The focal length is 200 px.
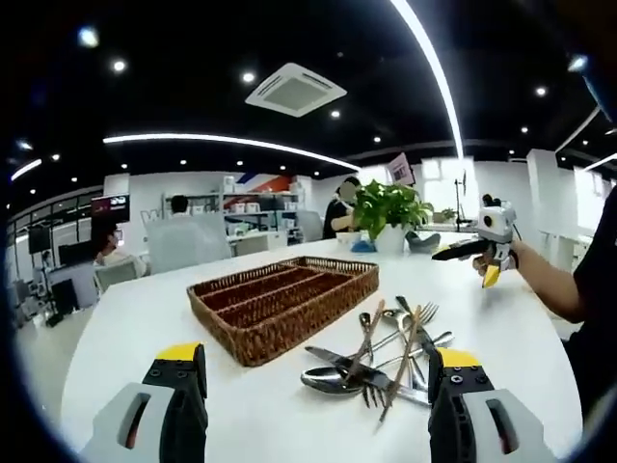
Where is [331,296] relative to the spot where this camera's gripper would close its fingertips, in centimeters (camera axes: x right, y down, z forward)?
(1.7, 1.7, 16.5)

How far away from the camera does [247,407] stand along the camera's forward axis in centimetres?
12.9

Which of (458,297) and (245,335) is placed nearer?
(245,335)

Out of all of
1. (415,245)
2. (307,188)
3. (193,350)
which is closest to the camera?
(193,350)

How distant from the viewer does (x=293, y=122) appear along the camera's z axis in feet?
9.446

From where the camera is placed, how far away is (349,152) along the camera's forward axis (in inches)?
165.71

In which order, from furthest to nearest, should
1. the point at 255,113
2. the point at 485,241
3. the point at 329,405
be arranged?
the point at 255,113 → the point at 485,241 → the point at 329,405

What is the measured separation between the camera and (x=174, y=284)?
517 mm

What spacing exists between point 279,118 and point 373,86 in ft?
5.003

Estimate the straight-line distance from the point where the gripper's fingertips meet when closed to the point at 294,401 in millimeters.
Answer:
85

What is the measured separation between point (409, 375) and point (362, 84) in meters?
2.830

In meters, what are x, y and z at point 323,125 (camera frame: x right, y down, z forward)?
(0.042, -2.120, 3.037)

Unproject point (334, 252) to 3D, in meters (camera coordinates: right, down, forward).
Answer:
(0.059, 0.011, 0.921)

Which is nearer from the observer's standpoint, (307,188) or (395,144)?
(395,144)

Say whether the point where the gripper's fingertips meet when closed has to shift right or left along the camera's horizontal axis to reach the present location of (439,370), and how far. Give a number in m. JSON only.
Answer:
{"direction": "right", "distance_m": 0.059}

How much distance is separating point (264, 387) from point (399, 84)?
9.703 ft

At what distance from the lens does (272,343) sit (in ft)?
0.687

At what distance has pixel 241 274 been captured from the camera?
1.432ft

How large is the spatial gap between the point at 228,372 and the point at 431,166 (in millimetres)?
4932

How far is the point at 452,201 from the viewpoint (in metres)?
3.636

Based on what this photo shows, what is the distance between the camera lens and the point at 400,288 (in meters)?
0.401

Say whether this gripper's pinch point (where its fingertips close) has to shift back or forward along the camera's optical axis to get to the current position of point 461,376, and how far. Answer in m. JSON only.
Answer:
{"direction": "back", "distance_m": 0.065}

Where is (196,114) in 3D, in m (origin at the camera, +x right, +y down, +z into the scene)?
(-1.798, -1.953, 2.044)

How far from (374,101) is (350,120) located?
2.072 ft

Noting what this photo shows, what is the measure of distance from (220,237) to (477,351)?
3.839 feet

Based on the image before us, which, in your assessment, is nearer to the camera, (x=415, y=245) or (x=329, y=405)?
(x=329, y=405)

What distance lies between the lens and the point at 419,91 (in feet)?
6.109
